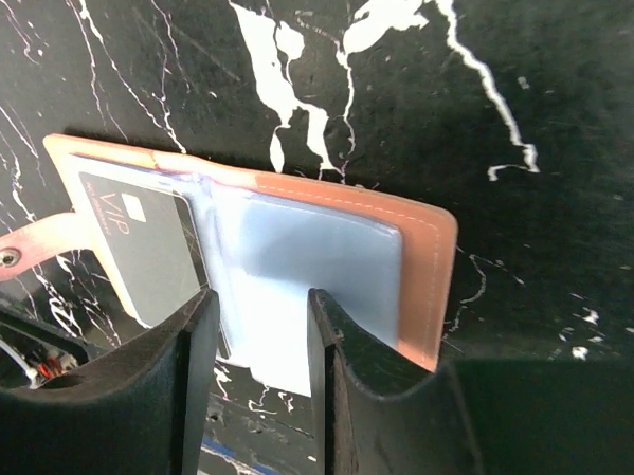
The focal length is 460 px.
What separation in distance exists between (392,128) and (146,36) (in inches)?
3.01

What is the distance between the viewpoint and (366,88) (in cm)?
11.1

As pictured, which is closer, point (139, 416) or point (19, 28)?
point (139, 416)

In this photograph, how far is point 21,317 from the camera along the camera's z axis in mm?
345

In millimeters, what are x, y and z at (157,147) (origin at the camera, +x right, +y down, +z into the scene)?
(-55, -31, 155)

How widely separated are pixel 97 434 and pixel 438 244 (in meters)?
0.09

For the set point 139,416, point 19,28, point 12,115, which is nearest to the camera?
point 139,416

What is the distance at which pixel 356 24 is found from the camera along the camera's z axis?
10.3 cm

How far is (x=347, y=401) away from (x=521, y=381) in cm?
4.1

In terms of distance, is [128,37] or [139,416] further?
[128,37]

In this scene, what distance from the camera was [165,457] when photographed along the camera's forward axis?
82mm

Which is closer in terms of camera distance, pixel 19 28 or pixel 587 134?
pixel 587 134

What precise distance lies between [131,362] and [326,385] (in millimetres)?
40

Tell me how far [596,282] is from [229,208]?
0.10m

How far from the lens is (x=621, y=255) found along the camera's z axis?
10.8 cm

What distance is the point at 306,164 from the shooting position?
0.432 feet

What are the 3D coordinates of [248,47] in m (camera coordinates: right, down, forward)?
(-0.018, -0.049, 0.118)

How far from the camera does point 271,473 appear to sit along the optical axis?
0.28 metres

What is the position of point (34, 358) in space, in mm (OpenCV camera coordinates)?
(-234, 100, 360)

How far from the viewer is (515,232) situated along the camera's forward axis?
0.12 meters

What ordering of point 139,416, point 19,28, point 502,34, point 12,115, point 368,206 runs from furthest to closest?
point 12,115 → point 19,28 → point 368,206 → point 502,34 → point 139,416

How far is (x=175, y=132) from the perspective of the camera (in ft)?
0.48

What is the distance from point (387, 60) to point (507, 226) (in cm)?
4.9
